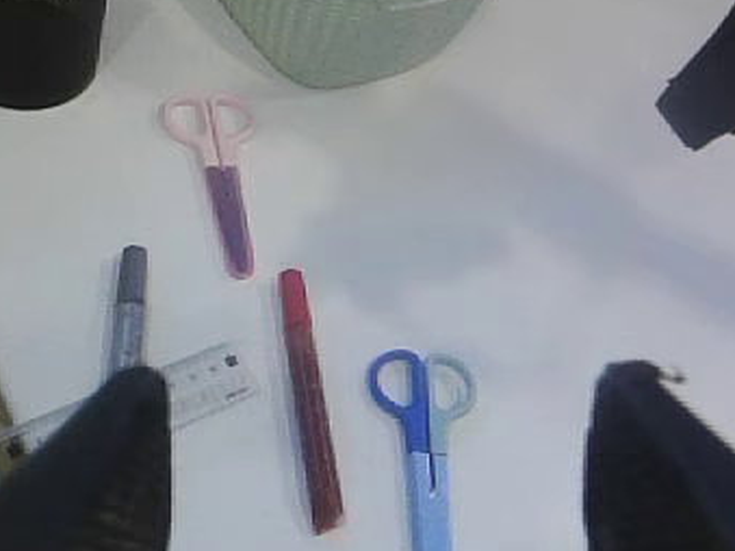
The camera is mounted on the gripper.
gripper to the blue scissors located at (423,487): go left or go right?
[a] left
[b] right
b
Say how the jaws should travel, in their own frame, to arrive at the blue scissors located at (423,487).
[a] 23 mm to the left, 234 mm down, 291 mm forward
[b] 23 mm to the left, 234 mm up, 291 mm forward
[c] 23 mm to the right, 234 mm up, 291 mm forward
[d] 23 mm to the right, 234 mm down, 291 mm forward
d
